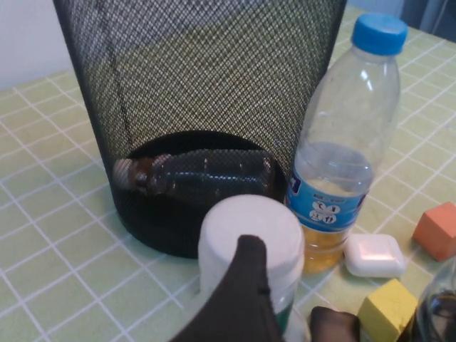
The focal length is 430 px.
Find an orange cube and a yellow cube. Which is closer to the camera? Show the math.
Orange cube: pixel (434, 233), depth ≈ 39.1 cm
Yellow cube: pixel (387, 310), depth ≈ 30.5 cm
Comparison: 30.5 < 39.1
Closer: yellow cube
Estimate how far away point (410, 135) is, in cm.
54.5
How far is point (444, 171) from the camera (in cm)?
49.8
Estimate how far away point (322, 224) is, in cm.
34.1
